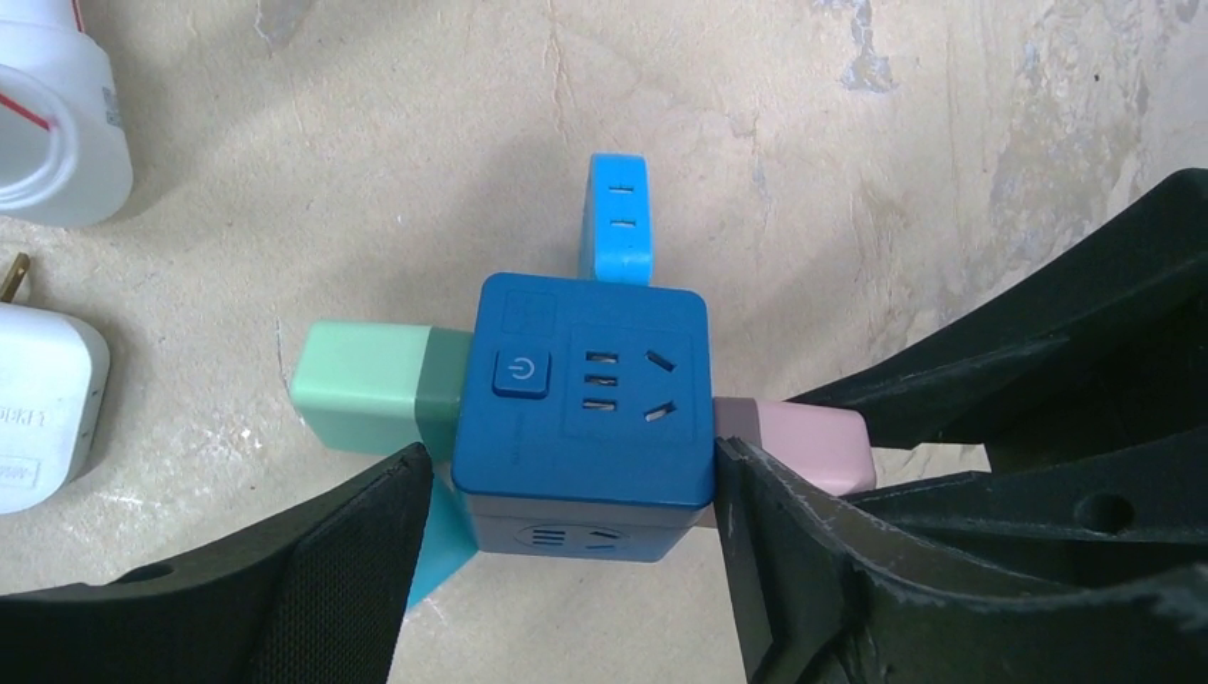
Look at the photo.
[request] The mint-green plug located at x=379, y=374 stays where it is. Does the blue cube socket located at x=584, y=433 need to be moved left or right to reach it?
[reply] Left.
[request] If the robot picked up the white plug located at x=51, y=348, which horizontal direction would it need to carry it to reach the blue cube socket?
[reply] Right.
[request] To end up at the blue cube socket, should the pink plug located at x=815, y=435 be nudged left or right?
[reply] Left.
